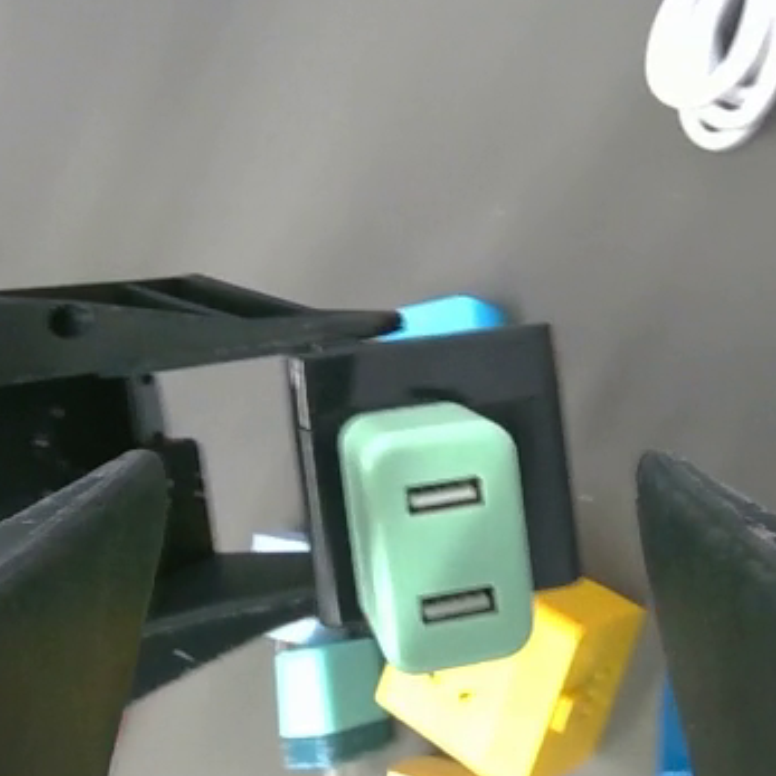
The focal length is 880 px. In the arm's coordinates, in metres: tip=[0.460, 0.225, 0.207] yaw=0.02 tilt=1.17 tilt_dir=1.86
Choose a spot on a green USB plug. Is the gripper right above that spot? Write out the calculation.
Green USB plug: at (430, 468)
Going straight down, the gripper lands at: (489, 482)
Error right in the image: about -0.008 m
Error up in the image: about 0.002 m
Image right, in the arm's axes = (cos(yaw), sin(yaw)) = (cos(0.02), sin(0.02)) = (1.000, 0.020)
Image up, in the arm's axes = (-sin(yaw), cos(yaw)) = (-0.020, 1.000)
Move = error right * image right + error up * image up = -0.008 * (1.000, 0.020) + 0.002 * (-0.020, 1.000) = (-0.008, 0.002) m
Goal = tip + move = (0.460, 0.225) + (-0.008, 0.002) = (0.452, 0.227) m
Distance to move = sqrt((-0.008)^2 + 0.002^2) = 0.008 m
Lined up (within 0.02 m)? 0.008 < 0.02, so yes
